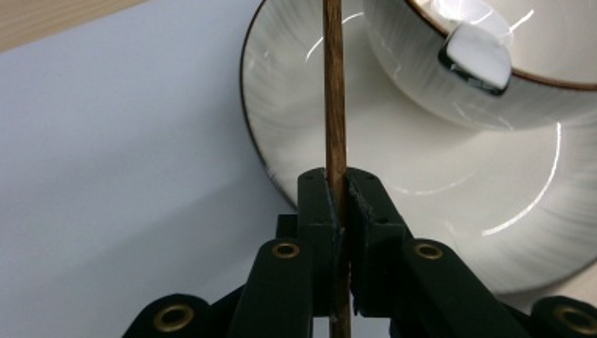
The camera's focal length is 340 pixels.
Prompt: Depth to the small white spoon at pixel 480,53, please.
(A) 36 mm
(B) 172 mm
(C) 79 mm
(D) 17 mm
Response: C

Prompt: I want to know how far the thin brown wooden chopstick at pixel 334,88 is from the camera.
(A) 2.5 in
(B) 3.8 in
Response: B

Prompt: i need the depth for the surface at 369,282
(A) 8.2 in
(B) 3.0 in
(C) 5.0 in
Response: B

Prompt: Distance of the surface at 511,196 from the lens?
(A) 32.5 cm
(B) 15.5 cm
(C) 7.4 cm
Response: B

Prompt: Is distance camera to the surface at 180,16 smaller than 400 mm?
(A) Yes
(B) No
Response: A

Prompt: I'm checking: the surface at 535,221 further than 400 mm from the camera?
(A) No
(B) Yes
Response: A

